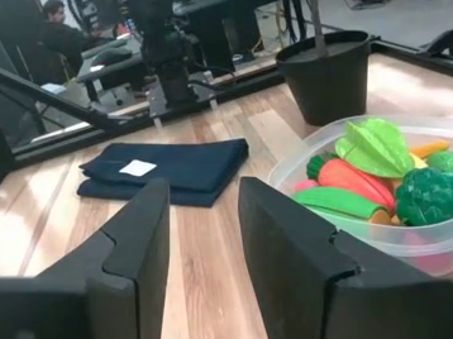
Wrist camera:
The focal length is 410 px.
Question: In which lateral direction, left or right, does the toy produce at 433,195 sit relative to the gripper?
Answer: right

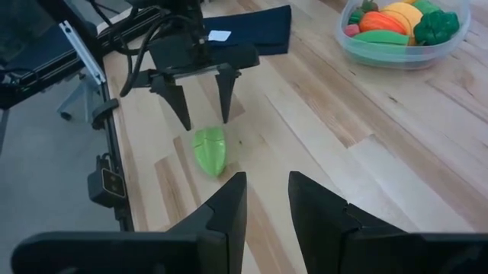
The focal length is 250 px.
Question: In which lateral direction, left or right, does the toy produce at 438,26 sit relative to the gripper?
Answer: right

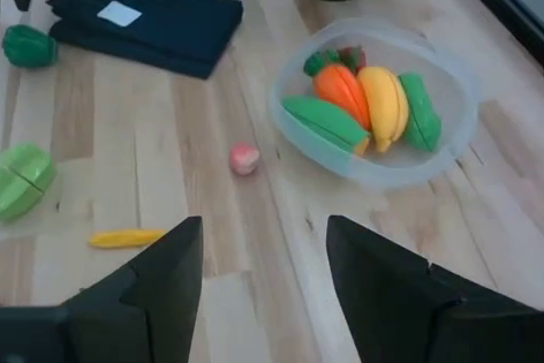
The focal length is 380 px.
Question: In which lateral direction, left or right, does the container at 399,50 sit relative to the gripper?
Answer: right

